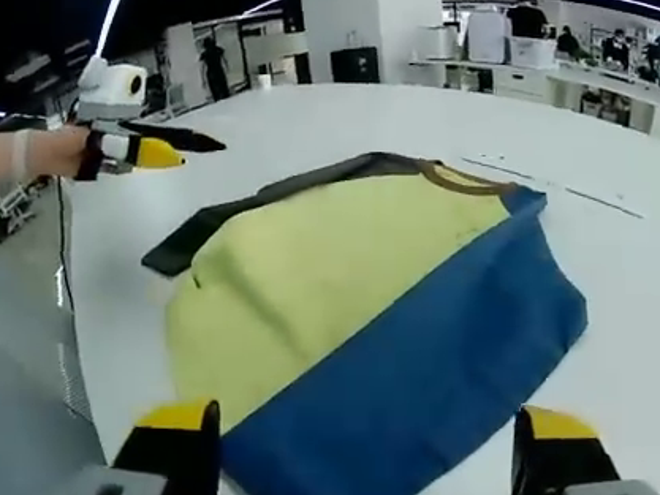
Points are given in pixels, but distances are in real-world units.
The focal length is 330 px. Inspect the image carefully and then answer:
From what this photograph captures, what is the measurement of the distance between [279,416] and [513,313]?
17.1 cm

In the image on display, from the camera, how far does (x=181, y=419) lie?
8.8cm

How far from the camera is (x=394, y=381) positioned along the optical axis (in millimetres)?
179

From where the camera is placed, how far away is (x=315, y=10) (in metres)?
2.65

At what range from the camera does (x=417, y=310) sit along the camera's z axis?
8.40 inches

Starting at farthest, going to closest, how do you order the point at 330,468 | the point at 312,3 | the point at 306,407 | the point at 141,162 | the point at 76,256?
the point at 312,3, the point at 76,256, the point at 141,162, the point at 306,407, the point at 330,468

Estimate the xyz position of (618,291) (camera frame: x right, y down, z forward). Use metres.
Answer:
(0.249, 0.039, 0.209)

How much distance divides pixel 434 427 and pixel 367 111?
791mm

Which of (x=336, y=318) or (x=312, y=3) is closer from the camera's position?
(x=336, y=318)

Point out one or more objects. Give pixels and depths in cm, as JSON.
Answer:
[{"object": "blue sleeve", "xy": [407, 369], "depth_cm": 18.5}, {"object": "black sleeve", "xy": [187, 239], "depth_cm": 37.6}]

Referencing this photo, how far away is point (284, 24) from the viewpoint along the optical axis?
3.06 metres

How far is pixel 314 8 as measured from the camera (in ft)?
8.68

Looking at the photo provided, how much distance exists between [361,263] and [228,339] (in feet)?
0.43

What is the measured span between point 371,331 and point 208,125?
41.66 inches

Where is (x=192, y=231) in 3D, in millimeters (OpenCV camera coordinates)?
(-166, -19, 378)

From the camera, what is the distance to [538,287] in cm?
22.2

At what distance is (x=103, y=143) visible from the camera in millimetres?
269

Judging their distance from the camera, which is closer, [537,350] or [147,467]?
[147,467]
